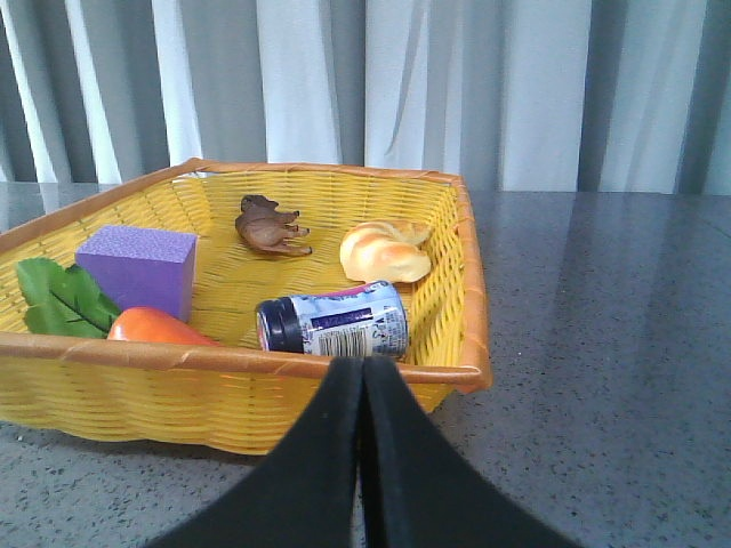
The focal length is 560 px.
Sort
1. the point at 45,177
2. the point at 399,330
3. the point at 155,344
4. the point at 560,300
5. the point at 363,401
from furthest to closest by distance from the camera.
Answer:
the point at 45,177
the point at 560,300
the point at 399,330
the point at 155,344
the point at 363,401

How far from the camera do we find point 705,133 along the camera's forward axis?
0.733 meters

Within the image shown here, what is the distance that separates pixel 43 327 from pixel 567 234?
484 millimetres

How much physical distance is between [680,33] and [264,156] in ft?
1.752

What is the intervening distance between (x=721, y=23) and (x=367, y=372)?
781 mm

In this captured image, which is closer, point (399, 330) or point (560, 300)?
point (399, 330)

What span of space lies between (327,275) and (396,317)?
16.6 centimetres

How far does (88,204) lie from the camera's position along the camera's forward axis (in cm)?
42.3

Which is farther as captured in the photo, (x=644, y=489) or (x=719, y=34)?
(x=719, y=34)

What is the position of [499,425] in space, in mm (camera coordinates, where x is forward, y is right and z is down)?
(305, 75, 89)

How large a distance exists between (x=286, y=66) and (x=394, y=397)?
684mm

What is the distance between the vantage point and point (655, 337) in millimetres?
391

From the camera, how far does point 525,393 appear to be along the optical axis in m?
0.331

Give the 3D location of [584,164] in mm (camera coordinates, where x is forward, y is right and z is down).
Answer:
(746, 293, -127)

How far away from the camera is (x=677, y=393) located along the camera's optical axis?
13.08 inches

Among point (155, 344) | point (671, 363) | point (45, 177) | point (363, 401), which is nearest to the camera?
point (363, 401)

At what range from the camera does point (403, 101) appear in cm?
71.3

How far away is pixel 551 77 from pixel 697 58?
17.2cm

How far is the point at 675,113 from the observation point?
69.8cm

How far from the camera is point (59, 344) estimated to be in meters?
0.225

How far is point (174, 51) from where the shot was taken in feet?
2.345

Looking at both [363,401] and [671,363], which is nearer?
[363,401]

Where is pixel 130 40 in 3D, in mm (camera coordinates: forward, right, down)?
(753, -307, -293)
